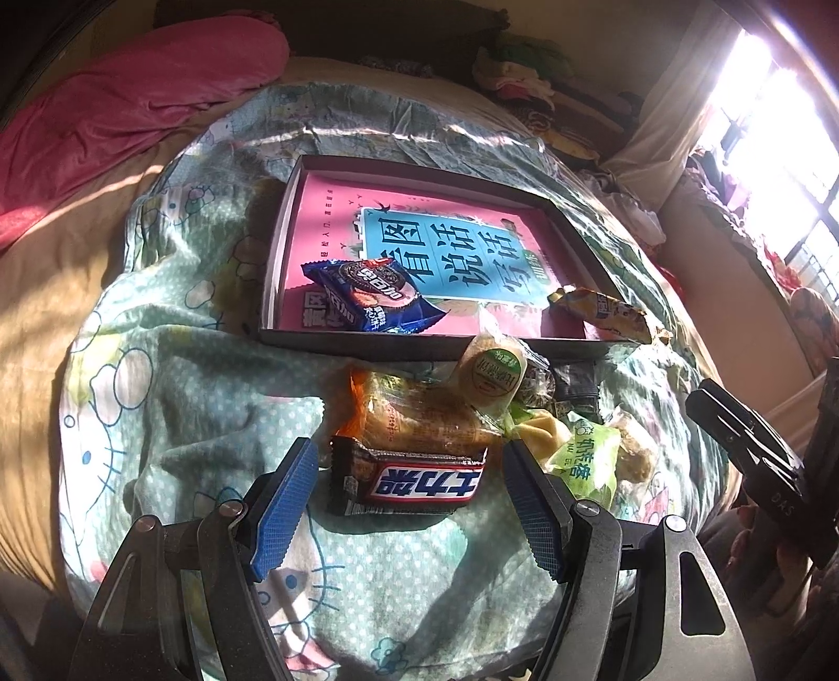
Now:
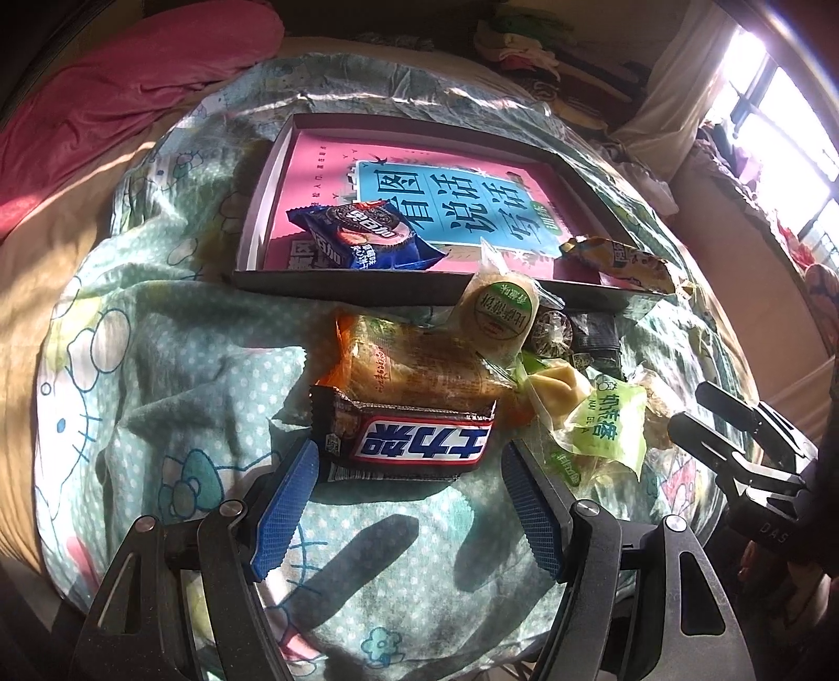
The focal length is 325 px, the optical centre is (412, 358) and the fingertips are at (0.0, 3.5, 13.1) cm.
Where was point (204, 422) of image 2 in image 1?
[236, 464]
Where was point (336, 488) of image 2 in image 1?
[352, 520]
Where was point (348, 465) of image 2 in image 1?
[364, 503]
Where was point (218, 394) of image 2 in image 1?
[250, 441]
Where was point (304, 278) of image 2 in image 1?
[322, 338]
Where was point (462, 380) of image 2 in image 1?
[459, 430]
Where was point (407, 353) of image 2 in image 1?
[413, 408]
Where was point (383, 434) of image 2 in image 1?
[394, 477]
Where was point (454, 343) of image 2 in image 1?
[452, 398]
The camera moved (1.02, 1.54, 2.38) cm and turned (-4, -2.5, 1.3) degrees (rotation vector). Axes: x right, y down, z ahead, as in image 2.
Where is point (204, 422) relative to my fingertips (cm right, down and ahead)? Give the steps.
Match in image 1: (236, 464)
Lens distortion: too large to triangulate
Estimated depth ≈ 11.2 cm
Right of the camera ≈ -8.5 cm
Down from the camera ≈ 2.6 cm
Offset = (right, down, depth) - fingertips = (-8.5, 2.6, 11.2) - (0.0, 3.5, 13.1) = (-8.5, -0.9, -1.9) cm
Is that point where the fingertips would close? no
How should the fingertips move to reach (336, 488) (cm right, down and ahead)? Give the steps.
Match in image 1: (352, 520)
Lens distortion: large, but it has little effect on this depth
With the camera's turn undone = (352, 520) rotated by (4, 2.5, -1.3) degrees = (371, 493)
Parallax in x = 371 - 336 = 35 px
Pixels from centre = 371 - 412 = -41 px
Depth = (focal length * move right - pixels from centre * move ahead) / parallax = (325 * 1.02 - (-41) * 2.38) / 35 = (331.5 - (-97.58)) / 35 = 429.08 / 35 = 12.3 cm
Right of the camera ≈ -3.1 cm
Down from the camera ≈ 5.3 cm
Offset = (right, down, depth) - fingertips = (-3.1, 5.3, 12.3) - (0.0, 3.5, 13.1) = (-3.1, 1.8, -0.8) cm
Is that point where the fingertips would close? maybe
